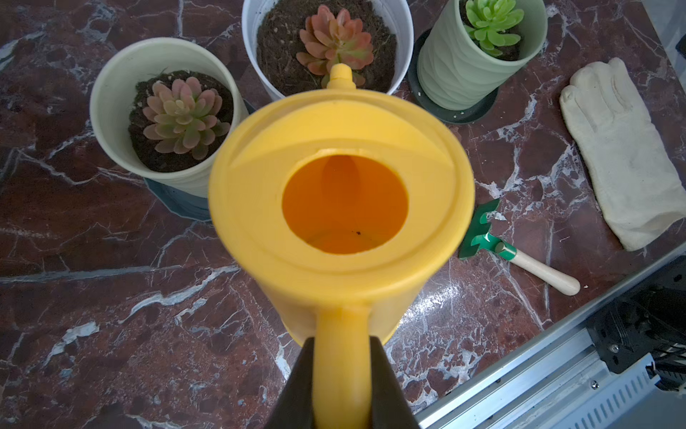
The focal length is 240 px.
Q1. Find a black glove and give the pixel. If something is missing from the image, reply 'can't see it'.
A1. can't see it

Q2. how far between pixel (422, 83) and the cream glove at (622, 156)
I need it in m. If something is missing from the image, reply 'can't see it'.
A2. 0.320 meters

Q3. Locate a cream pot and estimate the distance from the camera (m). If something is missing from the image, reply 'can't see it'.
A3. (122, 85), 0.188 meters

